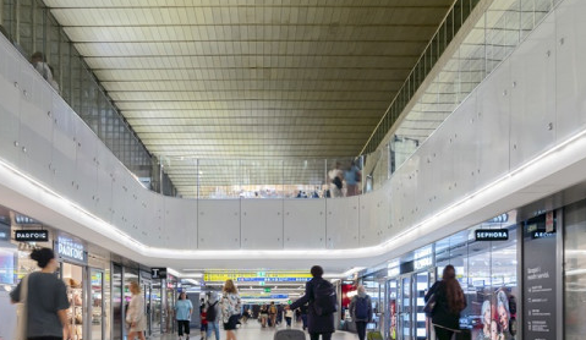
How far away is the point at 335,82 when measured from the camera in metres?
23.9

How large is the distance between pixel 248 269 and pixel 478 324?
15.1 meters

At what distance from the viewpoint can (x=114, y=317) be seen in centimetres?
2522

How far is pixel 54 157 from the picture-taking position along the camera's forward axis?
1393cm

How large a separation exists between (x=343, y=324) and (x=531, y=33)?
32585 millimetres

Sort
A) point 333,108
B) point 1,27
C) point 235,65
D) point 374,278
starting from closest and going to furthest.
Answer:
point 1,27 → point 235,65 → point 333,108 → point 374,278

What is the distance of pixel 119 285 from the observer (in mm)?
26550

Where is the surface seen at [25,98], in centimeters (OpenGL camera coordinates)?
(-387, 103, -1231)

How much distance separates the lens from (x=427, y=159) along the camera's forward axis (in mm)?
17703

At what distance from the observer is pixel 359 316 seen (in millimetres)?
20905

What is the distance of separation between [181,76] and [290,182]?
22.2ft

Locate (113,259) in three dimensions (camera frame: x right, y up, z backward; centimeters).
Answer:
(-525, -263, -2483)

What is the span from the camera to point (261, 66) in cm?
2220

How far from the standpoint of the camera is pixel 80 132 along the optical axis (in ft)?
53.9

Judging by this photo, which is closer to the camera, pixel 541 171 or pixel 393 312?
pixel 541 171

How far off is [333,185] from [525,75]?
1750 centimetres

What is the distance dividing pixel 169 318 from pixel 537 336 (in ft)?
83.6

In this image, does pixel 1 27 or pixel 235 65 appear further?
pixel 235 65

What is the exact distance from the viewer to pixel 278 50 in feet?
68.5

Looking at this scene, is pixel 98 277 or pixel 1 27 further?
pixel 98 277

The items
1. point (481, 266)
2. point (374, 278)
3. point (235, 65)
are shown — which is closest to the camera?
point (481, 266)

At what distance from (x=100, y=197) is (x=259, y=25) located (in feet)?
16.9

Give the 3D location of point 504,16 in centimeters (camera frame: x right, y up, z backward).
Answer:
(305, 221, -1254)
